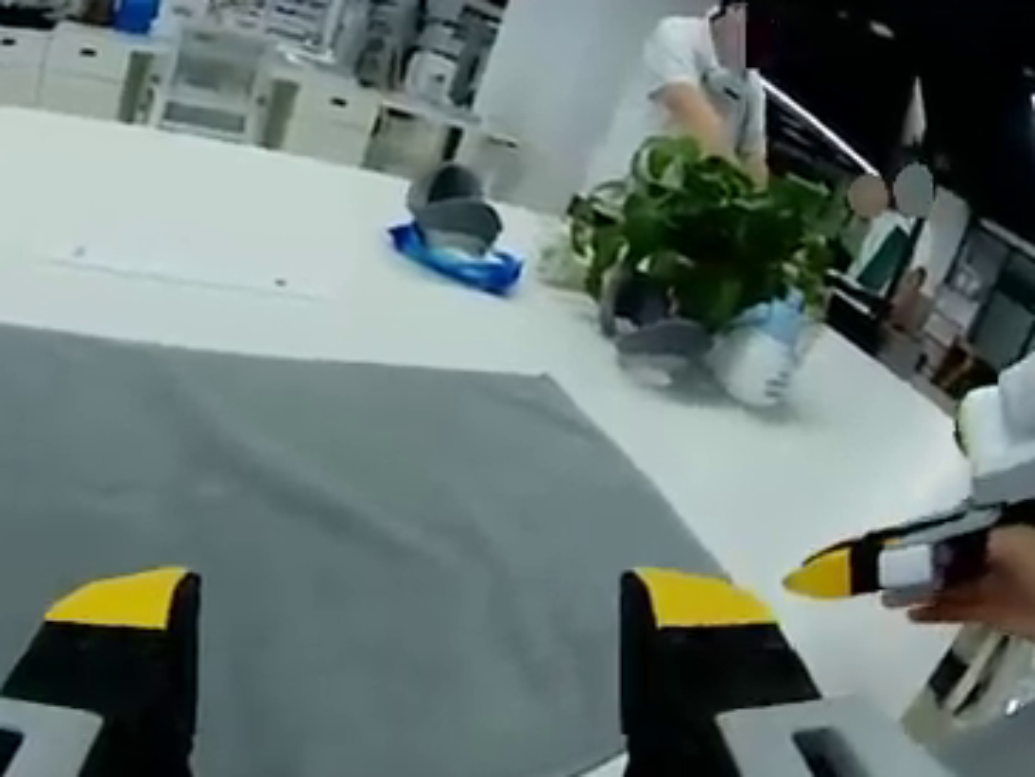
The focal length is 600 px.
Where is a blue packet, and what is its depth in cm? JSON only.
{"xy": [489, 273], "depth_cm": 75.3}
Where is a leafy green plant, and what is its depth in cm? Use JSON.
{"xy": [721, 239], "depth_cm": 67.6}
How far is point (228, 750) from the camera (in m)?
0.17
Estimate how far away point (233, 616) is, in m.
0.24
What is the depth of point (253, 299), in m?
0.53
